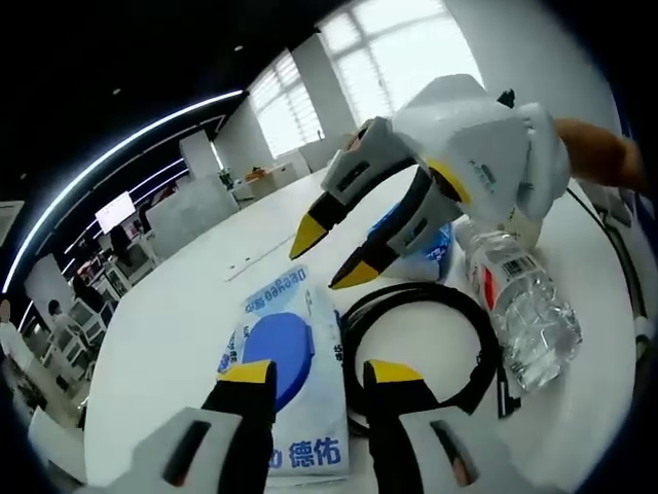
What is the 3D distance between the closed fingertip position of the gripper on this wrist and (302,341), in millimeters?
38

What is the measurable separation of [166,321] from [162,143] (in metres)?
5.778

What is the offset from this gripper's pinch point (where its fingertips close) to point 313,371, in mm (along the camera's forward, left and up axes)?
(11, 6, -24)

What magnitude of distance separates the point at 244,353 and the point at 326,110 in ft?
10.457

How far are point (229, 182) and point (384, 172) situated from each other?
3.658m

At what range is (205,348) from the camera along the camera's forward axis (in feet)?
0.747

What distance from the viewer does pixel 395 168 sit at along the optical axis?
0.405 ft

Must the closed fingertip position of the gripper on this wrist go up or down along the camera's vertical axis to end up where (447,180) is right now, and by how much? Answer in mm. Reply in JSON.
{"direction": "up", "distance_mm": 84}

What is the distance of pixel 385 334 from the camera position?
0.564ft

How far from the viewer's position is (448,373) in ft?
0.398

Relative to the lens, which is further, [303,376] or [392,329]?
[392,329]

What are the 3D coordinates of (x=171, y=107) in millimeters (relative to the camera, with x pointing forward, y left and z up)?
(2424, 2818, 2816)

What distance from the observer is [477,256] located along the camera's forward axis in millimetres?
140

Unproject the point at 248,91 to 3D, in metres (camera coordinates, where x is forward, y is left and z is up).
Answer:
(3.366, 1.656, 3.660)

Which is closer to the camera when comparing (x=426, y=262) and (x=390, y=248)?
(x=390, y=248)

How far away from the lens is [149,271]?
178.3 centimetres

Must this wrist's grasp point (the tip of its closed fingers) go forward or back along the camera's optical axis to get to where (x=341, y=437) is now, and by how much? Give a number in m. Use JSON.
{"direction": "back", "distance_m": 0.038}

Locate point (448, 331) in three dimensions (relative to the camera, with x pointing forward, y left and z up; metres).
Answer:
(0.149, -0.099, -0.056)

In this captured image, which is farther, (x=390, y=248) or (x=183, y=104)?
(x=183, y=104)

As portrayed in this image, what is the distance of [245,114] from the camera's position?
3.845 metres

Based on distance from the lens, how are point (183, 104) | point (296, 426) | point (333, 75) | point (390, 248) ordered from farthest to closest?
point (183, 104) → point (333, 75) → point (390, 248) → point (296, 426)

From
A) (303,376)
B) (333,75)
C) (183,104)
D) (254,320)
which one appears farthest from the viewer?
(183,104)

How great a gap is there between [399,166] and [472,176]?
68 millimetres

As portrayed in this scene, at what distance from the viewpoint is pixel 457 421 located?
0.045 m

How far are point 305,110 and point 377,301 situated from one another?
358.6 cm

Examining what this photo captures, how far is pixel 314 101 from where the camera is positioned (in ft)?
8.282

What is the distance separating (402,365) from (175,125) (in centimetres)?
569.9
